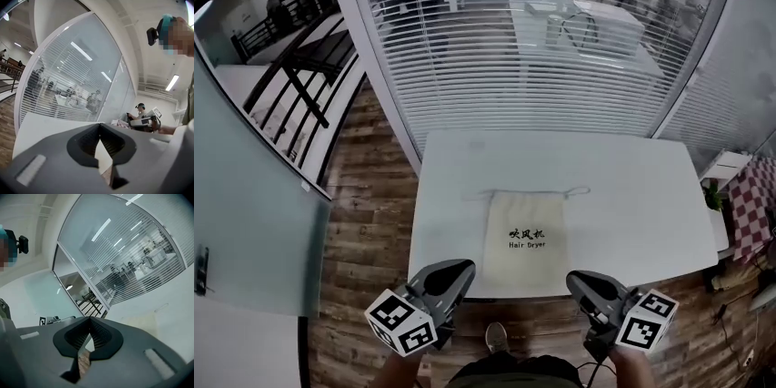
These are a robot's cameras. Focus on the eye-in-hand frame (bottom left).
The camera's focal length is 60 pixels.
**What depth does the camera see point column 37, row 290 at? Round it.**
Maybe 1.05 m.

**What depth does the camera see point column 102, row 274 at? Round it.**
Maybe 0.75 m.

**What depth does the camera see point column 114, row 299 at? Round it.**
Maybe 0.82 m.

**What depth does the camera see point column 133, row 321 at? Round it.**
Maybe 0.36 m.

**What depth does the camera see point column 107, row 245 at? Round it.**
Maybe 0.55 m.

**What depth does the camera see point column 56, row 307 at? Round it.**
Maybe 1.21 m.

